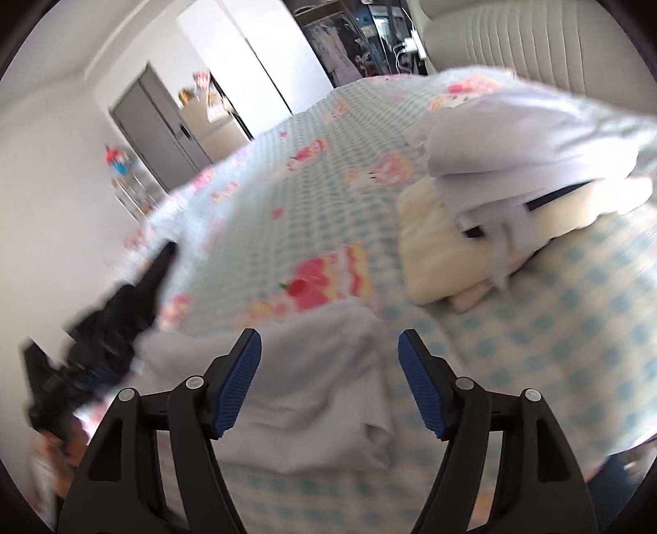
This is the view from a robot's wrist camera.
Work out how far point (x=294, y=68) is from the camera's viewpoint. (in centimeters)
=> 146.3
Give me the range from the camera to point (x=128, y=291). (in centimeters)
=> 47.2
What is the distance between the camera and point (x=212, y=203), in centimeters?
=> 87.1
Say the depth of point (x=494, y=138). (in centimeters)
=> 12.4
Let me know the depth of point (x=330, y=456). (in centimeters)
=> 15.7
